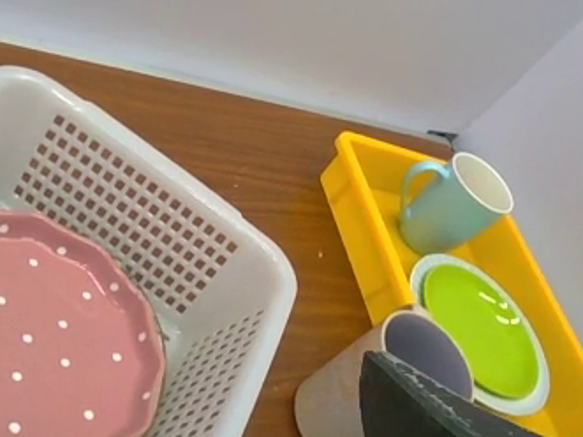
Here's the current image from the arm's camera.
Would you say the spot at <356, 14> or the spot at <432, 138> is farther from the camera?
It would be the spot at <432, 138>.
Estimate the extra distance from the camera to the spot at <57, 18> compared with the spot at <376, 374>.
Just about 21.5 inches.
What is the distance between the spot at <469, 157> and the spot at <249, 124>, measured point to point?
9.6 inches or so.
